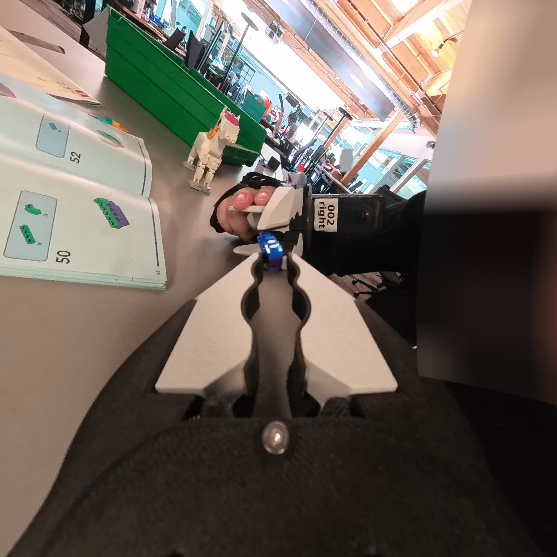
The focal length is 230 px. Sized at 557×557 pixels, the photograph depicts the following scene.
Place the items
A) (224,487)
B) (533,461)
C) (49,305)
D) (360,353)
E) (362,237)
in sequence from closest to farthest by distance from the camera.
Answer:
(224,487)
(360,353)
(49,305)
(533,461)
(362,237)

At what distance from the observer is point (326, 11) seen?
13.614ft

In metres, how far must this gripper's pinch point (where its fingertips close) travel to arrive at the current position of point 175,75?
0.47

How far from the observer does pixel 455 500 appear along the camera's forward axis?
0.04 meters

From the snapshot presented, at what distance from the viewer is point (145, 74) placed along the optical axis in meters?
0.43

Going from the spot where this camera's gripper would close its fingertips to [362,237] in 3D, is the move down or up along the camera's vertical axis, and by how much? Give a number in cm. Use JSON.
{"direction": "up", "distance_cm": 5.1}

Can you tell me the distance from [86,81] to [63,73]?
1.38 inches

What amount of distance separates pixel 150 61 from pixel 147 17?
4.97m

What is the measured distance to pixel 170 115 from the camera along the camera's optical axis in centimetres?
45.5

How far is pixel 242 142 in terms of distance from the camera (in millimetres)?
620

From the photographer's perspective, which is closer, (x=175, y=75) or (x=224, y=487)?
(x=224, y=487)

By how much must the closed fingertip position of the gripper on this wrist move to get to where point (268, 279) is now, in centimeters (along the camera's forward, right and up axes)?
(13.8, -1.3, -1.7)

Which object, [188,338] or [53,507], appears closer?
[53,507]

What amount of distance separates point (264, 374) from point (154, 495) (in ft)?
0.48

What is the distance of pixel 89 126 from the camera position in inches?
9.41

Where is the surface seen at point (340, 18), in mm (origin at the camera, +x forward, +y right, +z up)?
(4287, 1141, 4771)

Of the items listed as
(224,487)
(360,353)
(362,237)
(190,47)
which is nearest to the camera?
(224,487)

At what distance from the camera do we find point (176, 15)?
4848 mm

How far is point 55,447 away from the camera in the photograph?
94 mm

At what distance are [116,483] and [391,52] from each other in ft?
20.75

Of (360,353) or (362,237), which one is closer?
(360,353)

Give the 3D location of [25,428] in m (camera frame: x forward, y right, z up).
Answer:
(0.093, -0.100, -0.059)

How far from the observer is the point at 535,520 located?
0.485 feet

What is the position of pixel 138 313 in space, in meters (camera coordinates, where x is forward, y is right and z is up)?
(0.155, -0.093, -0.023)

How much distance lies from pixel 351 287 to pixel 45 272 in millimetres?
3058

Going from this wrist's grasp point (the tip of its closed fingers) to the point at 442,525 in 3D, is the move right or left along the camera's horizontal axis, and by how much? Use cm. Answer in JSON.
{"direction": "right", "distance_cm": 2.7}
